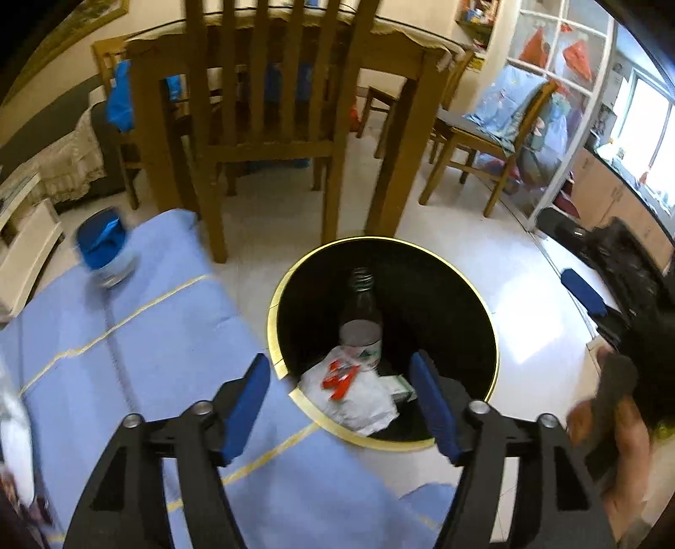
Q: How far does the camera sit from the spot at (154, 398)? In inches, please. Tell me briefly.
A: Roughly 6 in from the viewpoint.
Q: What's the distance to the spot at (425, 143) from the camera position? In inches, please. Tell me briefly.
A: 25 in, roughly.
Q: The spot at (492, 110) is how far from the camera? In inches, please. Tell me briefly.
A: Its depth is about 40 in.
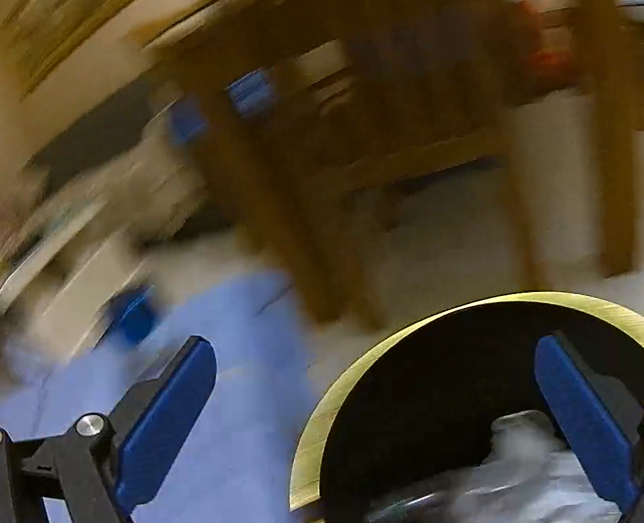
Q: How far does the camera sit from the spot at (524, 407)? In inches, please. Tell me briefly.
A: Roughly 12 in from the viewpoint.
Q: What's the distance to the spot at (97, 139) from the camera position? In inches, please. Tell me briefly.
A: 96 in, roughly.
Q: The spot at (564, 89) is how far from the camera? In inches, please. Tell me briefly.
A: Its depth is about 63 in.
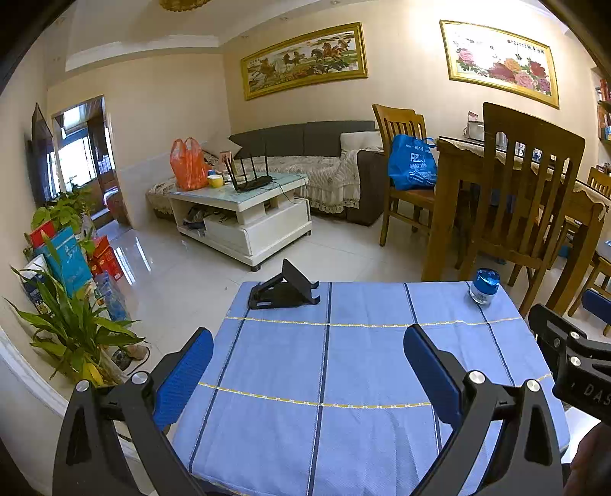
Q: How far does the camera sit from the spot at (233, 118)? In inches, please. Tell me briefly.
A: Roughly 122 in from the viewpoint.
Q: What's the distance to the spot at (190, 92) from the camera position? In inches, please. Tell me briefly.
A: 95 in, roughly.
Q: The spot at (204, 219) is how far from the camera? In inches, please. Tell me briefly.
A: Its depth is about 62 in.
